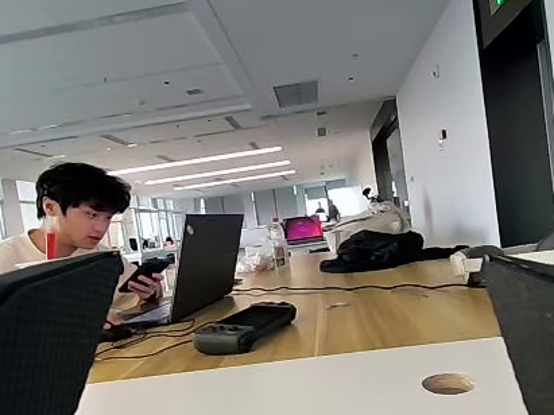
How far away does the spot at pixel [475, 368] sit from the point where this was shot? Use millimetres. Reply in plain English. -> About 397 millimetres from the camera.
Is the spot at pixel [34, 318] or the spot at pixel [333, 314] the nearer one? Reply in plain English. -> The spot at pixel [34, 318] is in front.
Checking: how far is the spot at pixel [55, 235] from my camera right now? Use millimetres. Reply in plain English. -> The depth is 1104 millimetres.
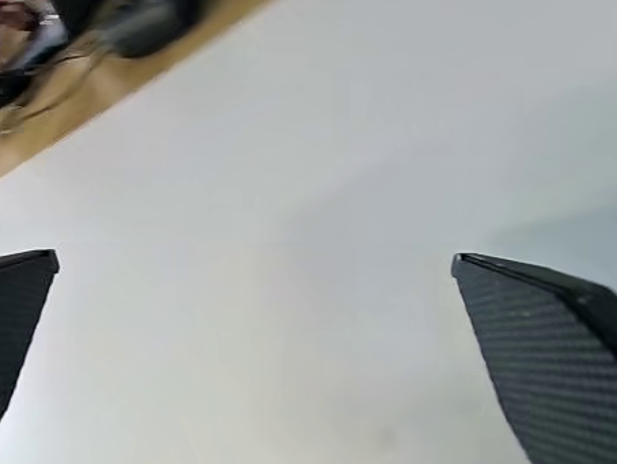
How far away does the spot at pixel [507, 412] sit from the point where this was shot? Use millimetres. Reply in plain English. -> About 82 millimetres from the camera.
Is the spot at pixel [507, 226] or the spot at pixel [45, 279] the nearer one? Reply in plain English. -> The spot at pixel [45, 279] is in front.
Checking: how far is the spot at pixel [522, 282] from my camera right now? Use millimetres. Reply in plain English. -> The depth is 76 millimetres.
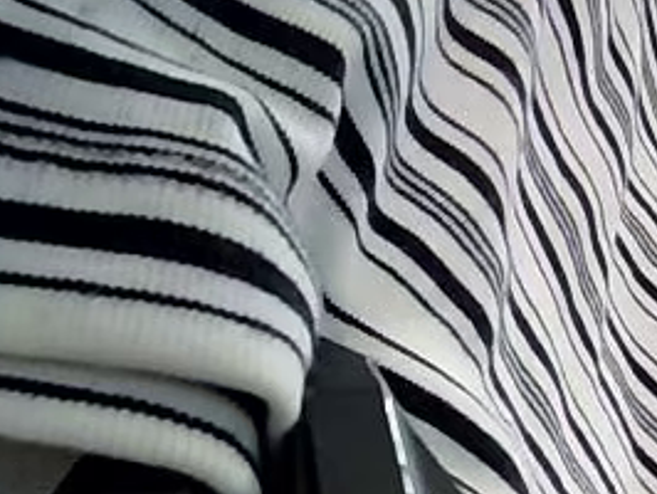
How far away does the spot at pixel [277, 164] sit from the point where this was shot? Use millimetres. Reply in plain English. -> About 94 millimetres from the camera.
Is the spot at pixel [396, 245] or the spot at pixel [156, 6] the nearer one? Reply in plain English. -> The spot at pixel [156, 6] is in front.
Checking: how far is the spot at pixel [263, 146] from my camera right now? Use millimetres. Reply in plain English. -> The depth is 92 millimetres.
